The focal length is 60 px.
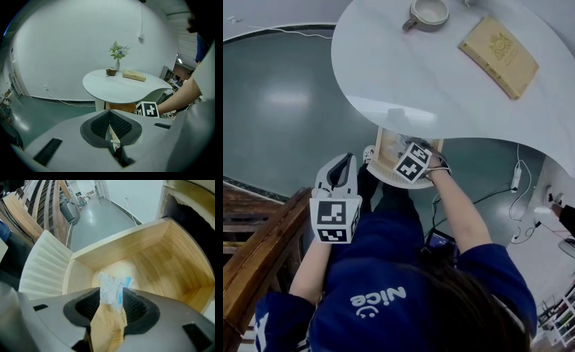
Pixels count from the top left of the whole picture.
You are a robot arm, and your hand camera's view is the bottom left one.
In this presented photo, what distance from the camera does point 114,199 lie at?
125.7cm

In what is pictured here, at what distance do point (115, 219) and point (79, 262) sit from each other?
1426 millimetres

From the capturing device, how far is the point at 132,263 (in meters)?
0.193

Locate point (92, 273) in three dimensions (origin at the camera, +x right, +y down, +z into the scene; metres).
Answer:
(-0.049, 0.024, 0.207)

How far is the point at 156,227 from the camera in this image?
11.1 centimetres

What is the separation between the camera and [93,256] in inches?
5.69

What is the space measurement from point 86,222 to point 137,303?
180.1cm

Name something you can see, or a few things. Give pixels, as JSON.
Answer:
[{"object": "wooden drawer", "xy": [174, 264]}]

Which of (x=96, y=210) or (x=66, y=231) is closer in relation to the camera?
(x=66, y=231)

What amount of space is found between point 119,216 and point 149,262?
1503mm

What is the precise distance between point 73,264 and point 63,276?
3.3 cm

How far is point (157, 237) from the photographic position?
0.149 meters

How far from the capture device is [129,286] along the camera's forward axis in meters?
0.166

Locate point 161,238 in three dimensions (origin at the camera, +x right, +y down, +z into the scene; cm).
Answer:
(18.4, -9.1, 16.0)

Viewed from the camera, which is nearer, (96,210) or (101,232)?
(101,232)

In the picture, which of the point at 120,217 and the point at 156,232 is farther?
the point at 120,217

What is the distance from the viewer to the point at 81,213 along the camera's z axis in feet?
5.375

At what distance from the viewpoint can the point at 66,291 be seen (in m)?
0.107
